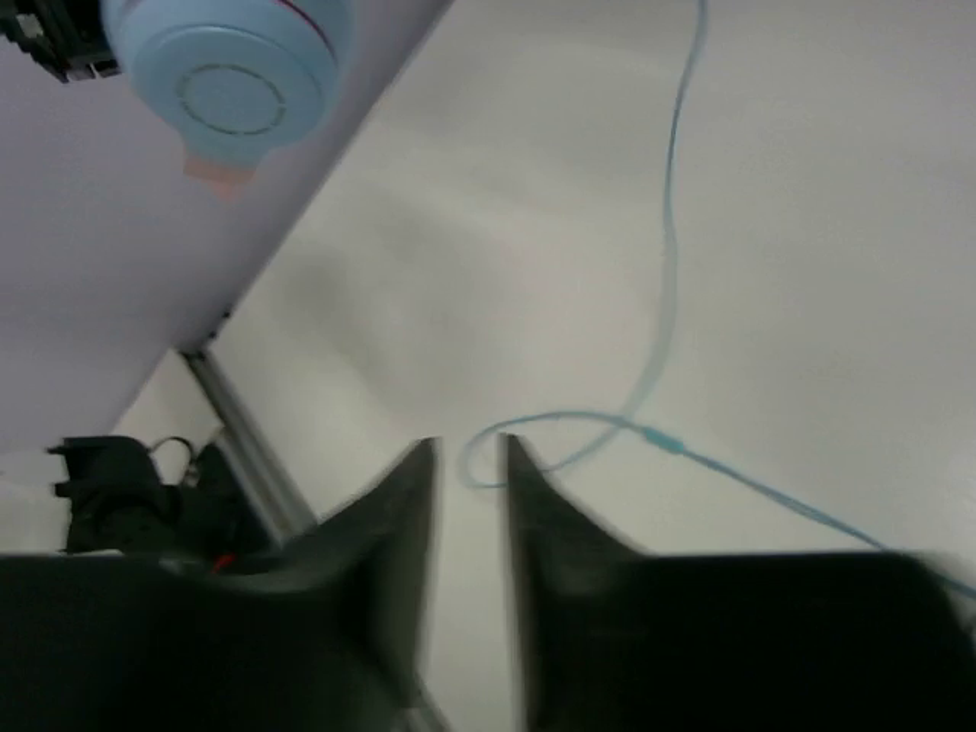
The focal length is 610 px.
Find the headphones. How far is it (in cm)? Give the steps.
Position in the image: (241, 75)
Edge pixels: (133, 85), (337, 85)
Span in the image = 337 − 133 = 204 px
Physical span ≈ 6.7 cm
Depth = focal length × physical span / span in the image = 610 × 6.7 / 204 = 20.0 cm
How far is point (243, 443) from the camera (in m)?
0.58
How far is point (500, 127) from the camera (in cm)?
53.8
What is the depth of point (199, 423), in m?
0.63
